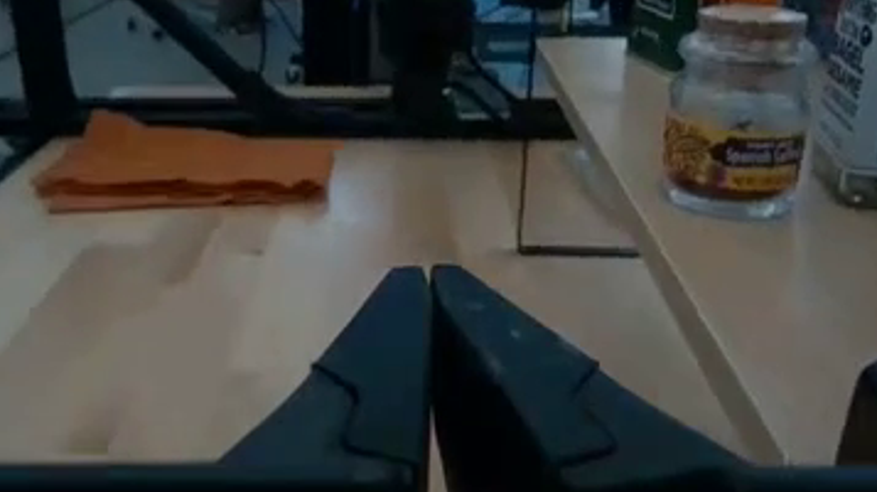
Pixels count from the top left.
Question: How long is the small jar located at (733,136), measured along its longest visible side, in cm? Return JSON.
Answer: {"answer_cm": 6.5}

